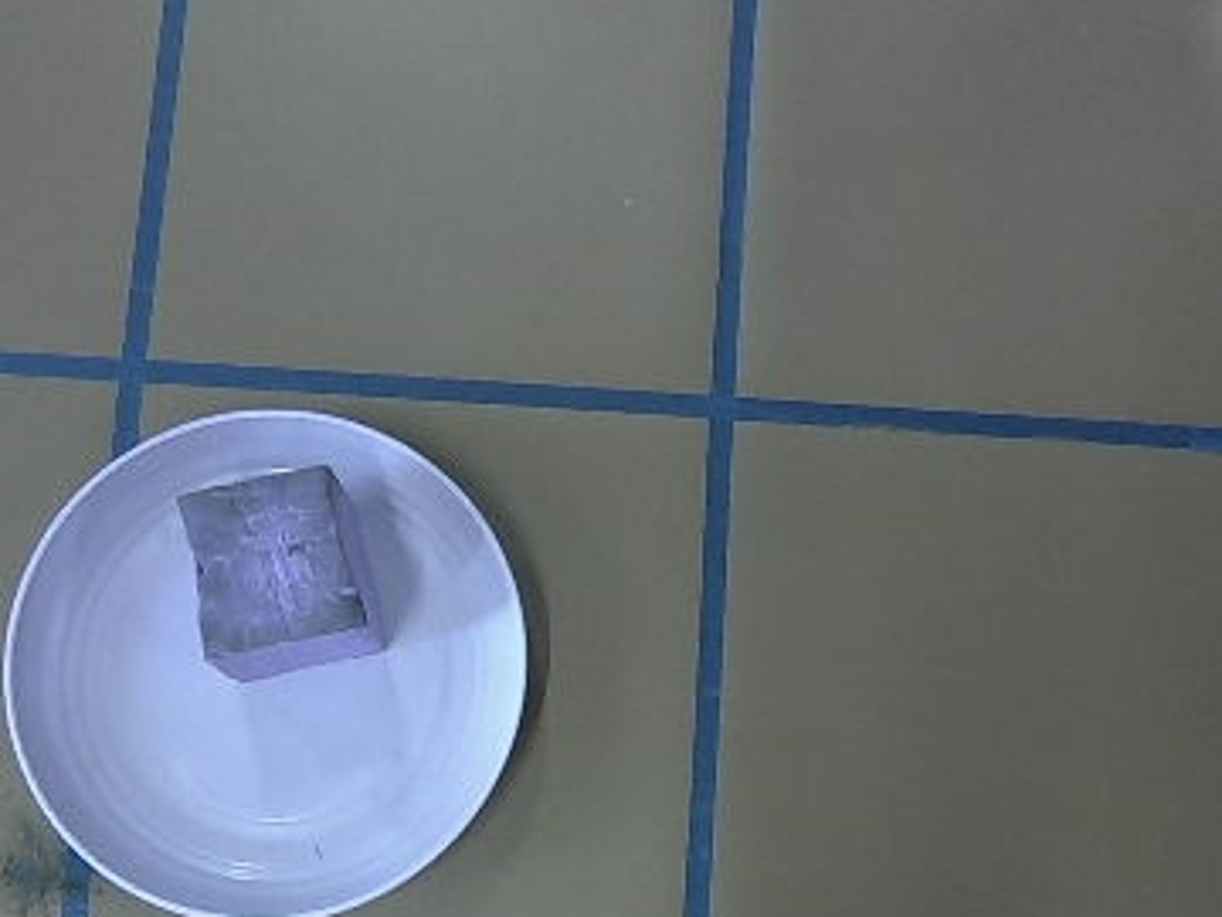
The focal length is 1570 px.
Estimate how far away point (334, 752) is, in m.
0.619
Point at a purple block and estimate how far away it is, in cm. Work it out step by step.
Position in the image: (280, 568)
Endpoints: (257, 475), (299, 668)
Apparent span = √((299 - 257)² + (668 - 475)²) = 198 px
Real span ≈ 7.3 cm
Depth = focal length · real span / apparent span = 1570 · 7.3 / 198 = 57.9 cm
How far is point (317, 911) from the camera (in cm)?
59.1
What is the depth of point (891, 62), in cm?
66.5
